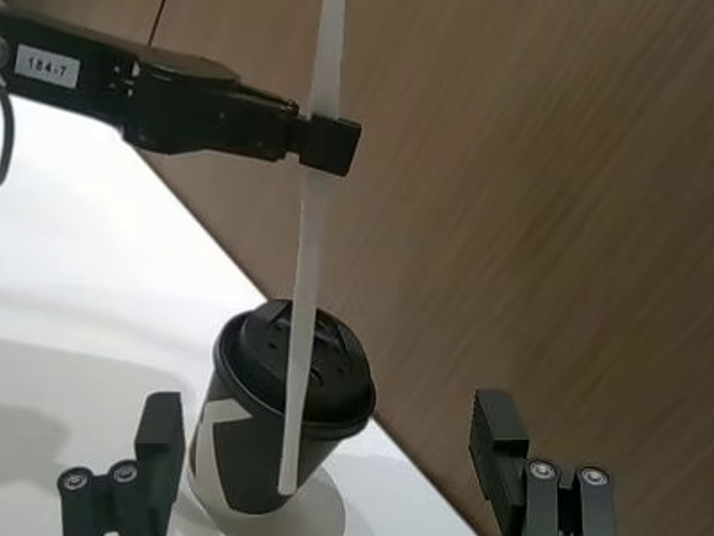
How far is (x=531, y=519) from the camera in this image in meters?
0.14

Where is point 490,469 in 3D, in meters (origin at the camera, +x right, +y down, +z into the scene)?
(0.029, 0.044, 0.158)

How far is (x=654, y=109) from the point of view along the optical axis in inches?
15.22

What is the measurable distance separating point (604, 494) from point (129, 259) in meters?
0.46

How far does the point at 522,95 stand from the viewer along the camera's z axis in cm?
43.3

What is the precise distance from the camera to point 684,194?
0.38 meters

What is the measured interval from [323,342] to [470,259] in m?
0.14

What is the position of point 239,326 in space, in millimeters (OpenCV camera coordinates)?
(-63, 31, 369)

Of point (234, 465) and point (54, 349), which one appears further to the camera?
point (54, 349)

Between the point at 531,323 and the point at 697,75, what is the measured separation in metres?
0.16

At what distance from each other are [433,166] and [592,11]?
0.435ft

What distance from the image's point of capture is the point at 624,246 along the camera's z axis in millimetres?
403

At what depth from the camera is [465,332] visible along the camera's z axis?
47.3 cm

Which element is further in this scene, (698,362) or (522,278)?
(522,278)

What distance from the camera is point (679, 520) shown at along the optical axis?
39.7cm

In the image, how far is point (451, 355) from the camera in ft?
1.58

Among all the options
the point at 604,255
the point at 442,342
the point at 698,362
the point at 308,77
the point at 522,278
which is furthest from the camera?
the point at 308,77

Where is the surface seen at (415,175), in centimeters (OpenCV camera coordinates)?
(3.9, -6.4, 48.7)

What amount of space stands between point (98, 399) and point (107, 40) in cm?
25.4

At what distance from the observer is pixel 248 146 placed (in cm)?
21.9

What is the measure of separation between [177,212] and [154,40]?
0.18m

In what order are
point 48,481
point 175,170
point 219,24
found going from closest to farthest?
point 48,481, point 219,24, point 175,170
